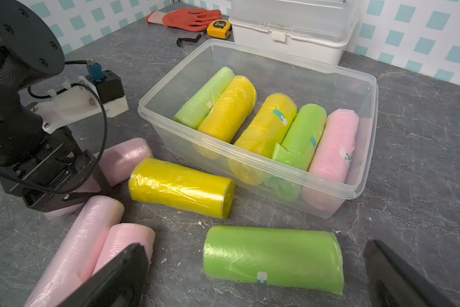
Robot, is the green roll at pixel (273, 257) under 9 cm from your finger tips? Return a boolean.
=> false
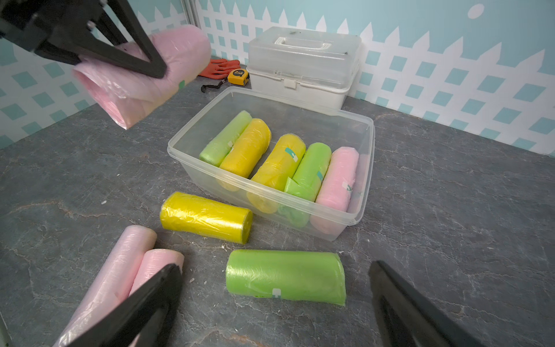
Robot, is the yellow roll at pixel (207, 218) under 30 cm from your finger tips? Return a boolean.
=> true
